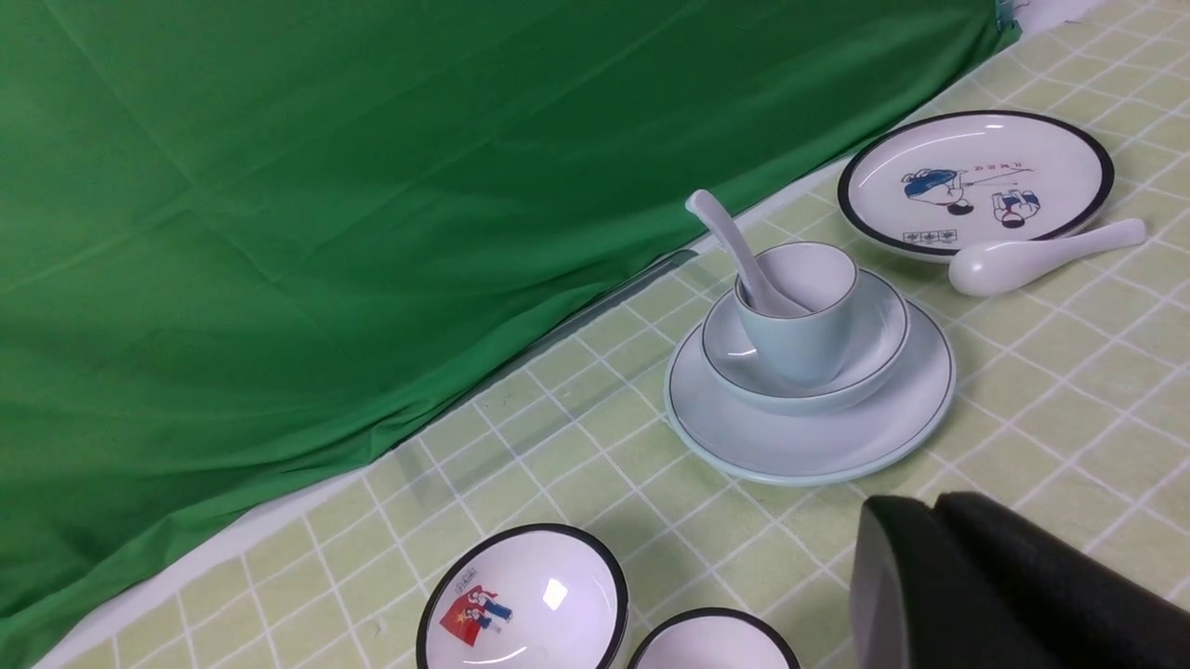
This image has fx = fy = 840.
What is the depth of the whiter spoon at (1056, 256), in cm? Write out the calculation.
True span ≈ 13.3 cm
Endpoints: (950, 276), (1143, 241)
Span in the image = sqrt((1143 - 950)^2 + (276 - 241)^2) = 196 px
Distance = focal length * true span / span in the image = 840 * 13.3 / 196 = 57.0 cm
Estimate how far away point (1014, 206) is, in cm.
62.7
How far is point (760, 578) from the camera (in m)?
0.47
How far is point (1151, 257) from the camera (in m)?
0.56
